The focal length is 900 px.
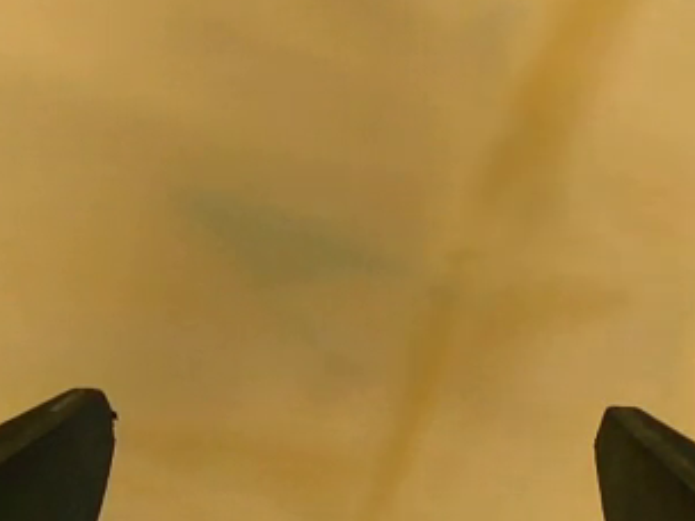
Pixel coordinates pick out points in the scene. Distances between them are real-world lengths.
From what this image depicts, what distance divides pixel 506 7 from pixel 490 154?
0.037m

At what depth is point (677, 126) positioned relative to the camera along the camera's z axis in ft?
0.814

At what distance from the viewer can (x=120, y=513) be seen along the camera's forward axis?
0.836 ft

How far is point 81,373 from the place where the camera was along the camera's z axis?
23.7cm

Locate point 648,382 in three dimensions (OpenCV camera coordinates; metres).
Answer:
(0.097, 0.039, 0.284)

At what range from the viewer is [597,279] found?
0.866 feet

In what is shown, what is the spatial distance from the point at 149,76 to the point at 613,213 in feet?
0.433

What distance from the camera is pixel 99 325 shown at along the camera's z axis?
0.233m

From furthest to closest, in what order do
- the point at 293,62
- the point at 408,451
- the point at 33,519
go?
the point at 408,451 > the point at 293,62 > the point at 33,519

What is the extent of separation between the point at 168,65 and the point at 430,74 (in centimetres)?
6.4

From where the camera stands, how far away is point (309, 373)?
0.253 m

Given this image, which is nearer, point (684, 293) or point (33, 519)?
point (33, 519)

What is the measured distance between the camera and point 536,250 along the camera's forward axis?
0.835ft

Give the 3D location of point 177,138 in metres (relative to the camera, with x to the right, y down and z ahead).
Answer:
(-0.041, -0.029, 0.220)

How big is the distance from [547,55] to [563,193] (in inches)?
1.51

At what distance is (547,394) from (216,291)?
0.109 m

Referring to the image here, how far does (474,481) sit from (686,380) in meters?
0.077

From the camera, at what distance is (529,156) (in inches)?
9.57

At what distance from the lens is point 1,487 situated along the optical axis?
0.364 feet

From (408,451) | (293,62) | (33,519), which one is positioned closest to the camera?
(33,519)

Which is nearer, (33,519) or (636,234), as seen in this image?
(33,519)

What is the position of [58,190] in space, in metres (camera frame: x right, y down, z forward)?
(-0.069, -0.016, 0.219)
